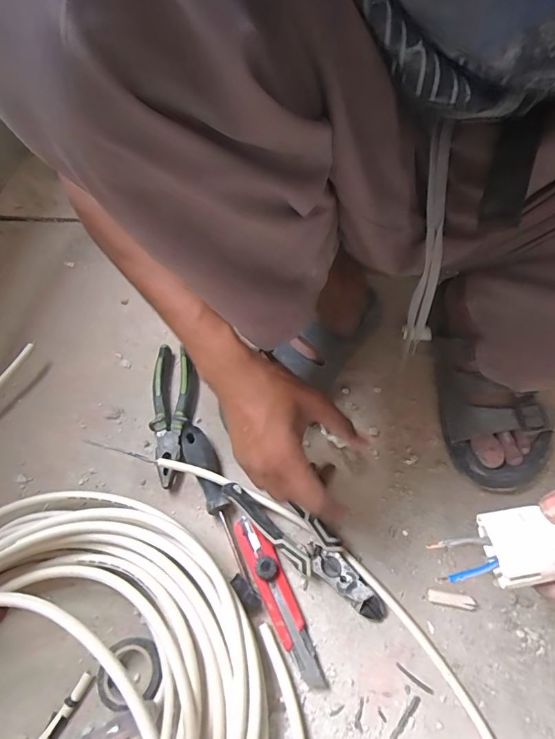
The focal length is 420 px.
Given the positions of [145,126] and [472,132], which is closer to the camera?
[145,126]

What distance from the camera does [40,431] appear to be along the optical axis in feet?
1.75

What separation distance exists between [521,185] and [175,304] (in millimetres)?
267

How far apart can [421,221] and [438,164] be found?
40 mm

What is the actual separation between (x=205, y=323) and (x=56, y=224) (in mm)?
564

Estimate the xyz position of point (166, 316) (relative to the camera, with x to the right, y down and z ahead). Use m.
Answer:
(-0.100, -0.048, 0.382)

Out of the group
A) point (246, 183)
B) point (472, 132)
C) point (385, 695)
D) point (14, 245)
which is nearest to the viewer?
point (246, 183)

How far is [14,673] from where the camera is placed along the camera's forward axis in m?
0.40

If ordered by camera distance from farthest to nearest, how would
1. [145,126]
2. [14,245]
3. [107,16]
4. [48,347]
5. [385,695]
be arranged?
[14,245]
[48,347]
[385,695]
[145,126]
[107,16]

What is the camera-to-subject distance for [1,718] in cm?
38.5

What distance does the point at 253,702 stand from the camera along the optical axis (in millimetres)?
351

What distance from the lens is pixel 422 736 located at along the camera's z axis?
14.07 inches

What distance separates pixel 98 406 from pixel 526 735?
54.5cm

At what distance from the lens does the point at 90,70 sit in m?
0.13

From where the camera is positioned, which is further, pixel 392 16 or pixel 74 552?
pixel 74 552

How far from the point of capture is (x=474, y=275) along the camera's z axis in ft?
1.46

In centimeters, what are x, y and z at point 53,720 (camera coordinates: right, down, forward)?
(-19.8, 31.0, 37.4)

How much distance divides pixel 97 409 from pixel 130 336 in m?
0.12

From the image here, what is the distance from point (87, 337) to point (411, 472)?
474 millimetres

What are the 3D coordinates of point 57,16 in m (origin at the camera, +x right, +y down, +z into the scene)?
(-0.063, -0.101, 0.121)

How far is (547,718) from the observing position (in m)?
0.36

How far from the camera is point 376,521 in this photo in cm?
45.4

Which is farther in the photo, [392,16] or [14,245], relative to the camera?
[14,245]
